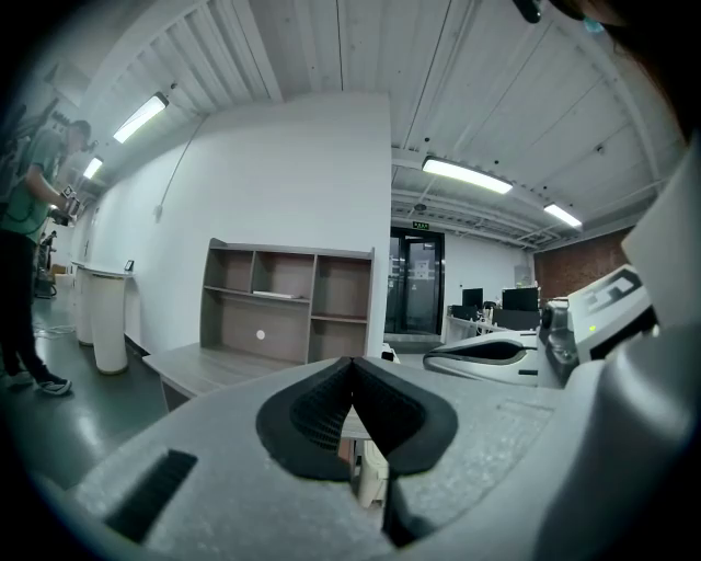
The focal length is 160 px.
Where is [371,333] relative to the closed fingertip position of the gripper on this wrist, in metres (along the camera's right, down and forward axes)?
(0.097, 0.232, 0.707)

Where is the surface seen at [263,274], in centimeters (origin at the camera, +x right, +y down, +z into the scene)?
(-46.2, -1.8, 81.2)

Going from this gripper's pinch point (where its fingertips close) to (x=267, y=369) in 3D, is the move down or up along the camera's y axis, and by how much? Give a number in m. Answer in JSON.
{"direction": "down", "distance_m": 0.369}

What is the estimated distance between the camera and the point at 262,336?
31.98 inches

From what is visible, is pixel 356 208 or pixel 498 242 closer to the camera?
pixel 356 208

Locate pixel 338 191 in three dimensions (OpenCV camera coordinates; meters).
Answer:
(-0.071, -0.504, 0.896)

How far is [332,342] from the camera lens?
810 mm

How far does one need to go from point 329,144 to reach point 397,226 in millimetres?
3205

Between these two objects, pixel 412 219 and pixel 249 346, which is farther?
pixel 412 219

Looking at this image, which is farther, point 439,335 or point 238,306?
point 439,335

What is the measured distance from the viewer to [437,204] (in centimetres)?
266.2

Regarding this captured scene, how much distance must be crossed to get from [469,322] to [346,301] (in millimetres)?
2892

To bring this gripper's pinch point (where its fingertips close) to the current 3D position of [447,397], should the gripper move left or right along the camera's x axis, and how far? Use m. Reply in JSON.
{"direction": "right", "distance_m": 0.030}

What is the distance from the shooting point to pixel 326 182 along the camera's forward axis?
90.2 cm

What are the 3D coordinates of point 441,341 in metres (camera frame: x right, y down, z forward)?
(2.156, 1.514, 3.514)

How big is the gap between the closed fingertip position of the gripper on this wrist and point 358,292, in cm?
72.5

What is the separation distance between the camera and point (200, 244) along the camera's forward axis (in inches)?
34.48

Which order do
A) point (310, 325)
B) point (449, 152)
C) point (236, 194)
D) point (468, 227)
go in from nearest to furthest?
1. point (310, 325)
2. point (236, 194)
3. point (449, 152)
4. point (468, 227)

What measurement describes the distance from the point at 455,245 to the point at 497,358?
4505 mm

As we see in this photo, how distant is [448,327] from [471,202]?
2.728 metres

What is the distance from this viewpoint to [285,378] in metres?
0.074

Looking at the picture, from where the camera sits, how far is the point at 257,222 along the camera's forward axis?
2.890ft

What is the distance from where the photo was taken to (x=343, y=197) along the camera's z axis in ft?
2.926

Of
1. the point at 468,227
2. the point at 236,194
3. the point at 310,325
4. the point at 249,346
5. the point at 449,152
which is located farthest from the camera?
the point at 468,227

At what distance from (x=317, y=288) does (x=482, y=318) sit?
295.3 cm

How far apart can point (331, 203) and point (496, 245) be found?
5.125m

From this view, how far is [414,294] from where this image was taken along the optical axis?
3.758 meters
